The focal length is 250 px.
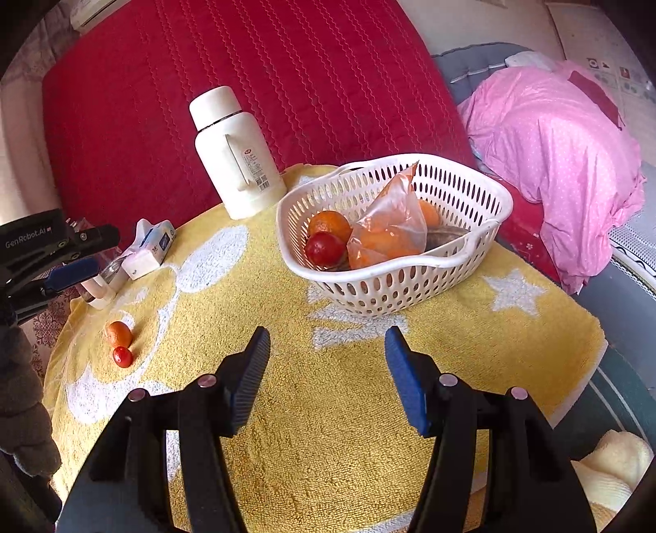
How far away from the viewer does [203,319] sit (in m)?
0.251

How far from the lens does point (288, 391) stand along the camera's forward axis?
6.23 inches

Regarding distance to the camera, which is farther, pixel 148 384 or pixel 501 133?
pixel 501 133

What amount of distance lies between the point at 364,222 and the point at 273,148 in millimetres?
758

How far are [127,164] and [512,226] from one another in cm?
158.2

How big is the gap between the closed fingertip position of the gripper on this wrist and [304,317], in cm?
8.0

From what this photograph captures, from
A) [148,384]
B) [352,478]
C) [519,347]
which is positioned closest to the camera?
[352,478]

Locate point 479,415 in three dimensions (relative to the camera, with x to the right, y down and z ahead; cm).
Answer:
(5.1, 4.9, 6.2)

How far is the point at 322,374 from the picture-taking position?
0.528ft

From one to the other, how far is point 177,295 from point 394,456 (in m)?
0.324

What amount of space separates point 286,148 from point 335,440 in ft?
2.803

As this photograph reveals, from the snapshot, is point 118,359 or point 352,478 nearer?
point 352,478

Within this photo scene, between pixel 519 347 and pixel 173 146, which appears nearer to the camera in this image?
pixel 519 347

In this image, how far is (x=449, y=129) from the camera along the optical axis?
839 millimetres

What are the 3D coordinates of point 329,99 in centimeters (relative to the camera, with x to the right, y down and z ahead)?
(1.7, -60.5, 75.4)

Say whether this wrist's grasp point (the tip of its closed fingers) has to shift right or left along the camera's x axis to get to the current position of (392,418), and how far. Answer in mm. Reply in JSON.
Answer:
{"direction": "right", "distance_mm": 38}

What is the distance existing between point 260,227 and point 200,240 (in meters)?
0.161

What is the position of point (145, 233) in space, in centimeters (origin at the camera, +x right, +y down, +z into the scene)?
(-38.9, -7.6, 44.3)

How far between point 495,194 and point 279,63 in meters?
0.913

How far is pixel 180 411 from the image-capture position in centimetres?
5.8

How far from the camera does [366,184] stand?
0.839 feet

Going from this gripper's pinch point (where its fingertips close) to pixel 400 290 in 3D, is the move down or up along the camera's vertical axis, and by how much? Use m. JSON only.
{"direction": "up", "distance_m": 0.024}

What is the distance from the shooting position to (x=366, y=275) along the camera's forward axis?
0.119 metres

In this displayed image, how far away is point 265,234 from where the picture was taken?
34.7 centimetres

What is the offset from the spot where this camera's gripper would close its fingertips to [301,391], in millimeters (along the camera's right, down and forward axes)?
(-17, 47, 27)

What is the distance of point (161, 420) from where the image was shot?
61 millimetres

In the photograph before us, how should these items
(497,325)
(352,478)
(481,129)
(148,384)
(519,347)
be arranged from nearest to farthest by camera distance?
(352,478), (519,347), (497,325), (148,384), (481,129)
